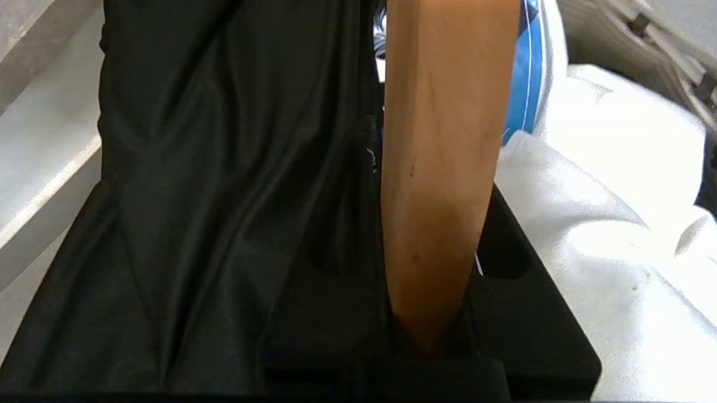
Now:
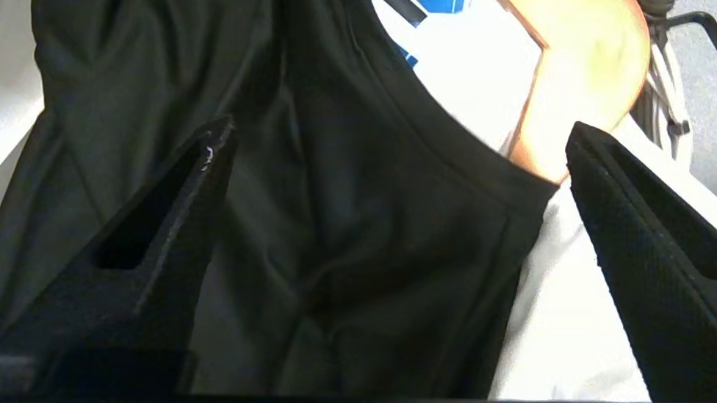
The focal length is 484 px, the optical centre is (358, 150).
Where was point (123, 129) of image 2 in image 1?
[175, 211]
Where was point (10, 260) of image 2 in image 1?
[51, 334]
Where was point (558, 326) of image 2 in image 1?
out of view
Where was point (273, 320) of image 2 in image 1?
out of view
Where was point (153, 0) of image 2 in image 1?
[218, 81]
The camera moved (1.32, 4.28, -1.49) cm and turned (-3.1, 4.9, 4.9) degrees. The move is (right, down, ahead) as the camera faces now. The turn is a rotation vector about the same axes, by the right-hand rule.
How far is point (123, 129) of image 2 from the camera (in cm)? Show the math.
Match in image 1: (175, 211)
Lens distortion: small
With the camera's turn undone = (175, 211) rotated by (3.1, -4.9, -4.9) degrees = (132, 204)
Shift in y = 204 − 129 = 75 px
Pixels from centre = 204 − 150 = 54 px
Depth = (focal length × move down − pixels from centre × move ahead) ÷ shift = (484 × 4.28 − 54 × (-1.49)) ÷ 75 = (2071.52 − (-80.46)) ÷ 75 = 2151.98 ÷ 75 = 28.7 cm
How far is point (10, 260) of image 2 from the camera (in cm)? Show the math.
Match in image 1: (51, 334)
Lens distortion: small
With the camera's turn undone = (51, 334) rotated by (3.1, -4.9, -4.9) degrees = (14, 343)
Shift in y = 343 − 260 = 83 px
Pixels from centre = 343 − 150 = 193 px
Depth = (focal length × move down − pixels from centre × move ahead) ÷ shift = (484 × 4.28 − 193 × (-1.49)) ÷ 83 = (2071.52 − (-287.57)) ÷ 83 = 2359.09 ÷ 83 = 28.4 cm
